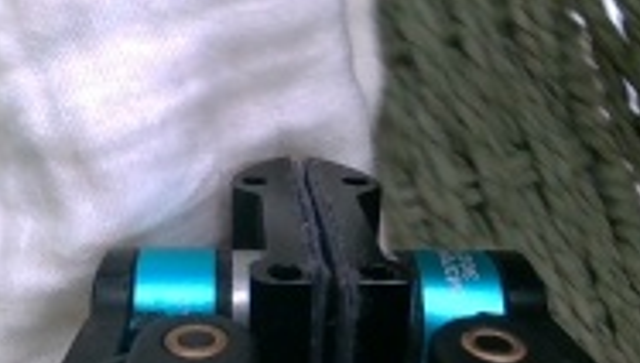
Measured point to point, the woven wall @ (597, 83) and the surface at (159, 22) are 78 mm apart.
From the lens, the woven wall @ (597, 83) is about 133 mm away.
Looking through the camera, the surface at (231, 200) is about 97 mm away.
